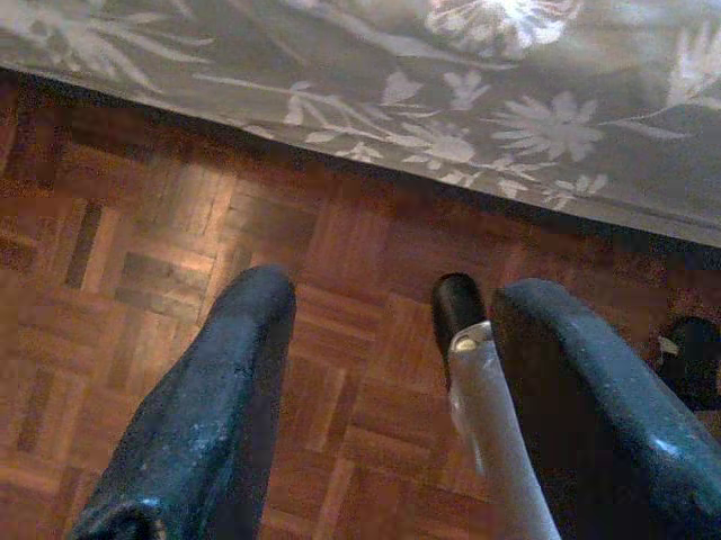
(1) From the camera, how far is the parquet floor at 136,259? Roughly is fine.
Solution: 678 millimetres from the camera.
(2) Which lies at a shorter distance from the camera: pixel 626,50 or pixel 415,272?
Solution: pixel 626,50
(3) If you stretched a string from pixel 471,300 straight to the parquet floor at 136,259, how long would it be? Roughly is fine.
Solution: Estimated: 490 millimetres.
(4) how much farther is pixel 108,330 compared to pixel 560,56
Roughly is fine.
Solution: Just about 419 millimetres.
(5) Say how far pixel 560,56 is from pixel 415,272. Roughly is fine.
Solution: Estimated: 419 millimetres.
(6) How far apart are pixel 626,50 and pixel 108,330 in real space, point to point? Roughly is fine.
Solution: Approximately 717 millimetres.
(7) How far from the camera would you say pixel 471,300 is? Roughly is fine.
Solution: Depth: 635 millimetres.
